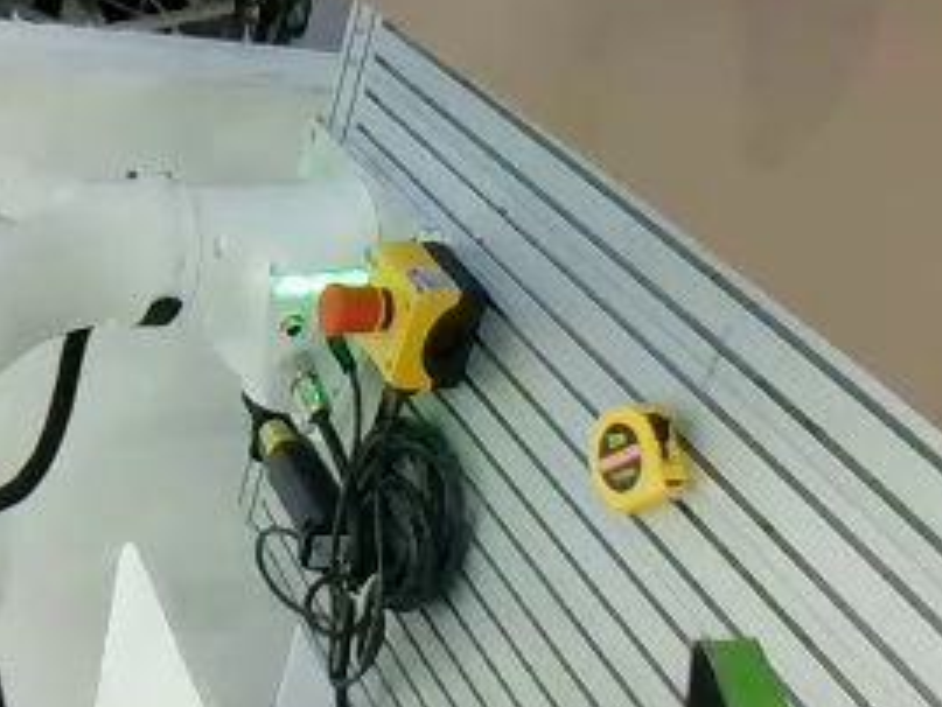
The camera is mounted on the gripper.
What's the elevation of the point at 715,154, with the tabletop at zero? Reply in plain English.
Its height is 0.0 centimeters.
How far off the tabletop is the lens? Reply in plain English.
It's 32.6 centimeters up.
